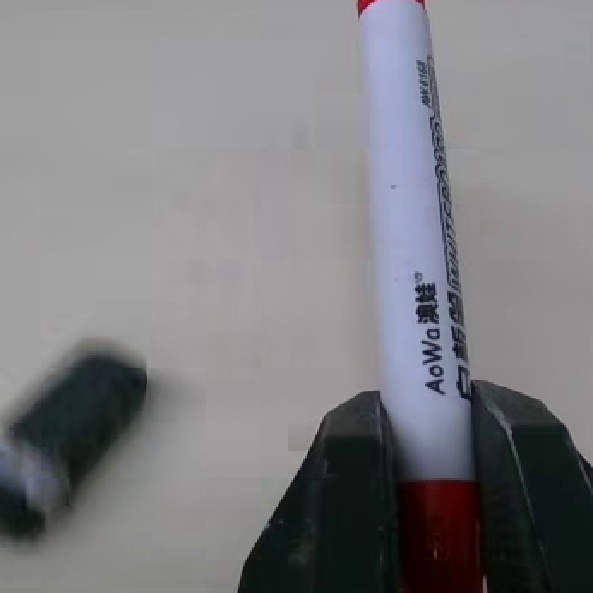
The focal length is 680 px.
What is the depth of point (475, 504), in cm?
8.7
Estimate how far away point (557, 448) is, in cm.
7.4
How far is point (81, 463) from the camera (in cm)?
13.7
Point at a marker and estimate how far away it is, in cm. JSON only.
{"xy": [422, 314], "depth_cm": 9.7}
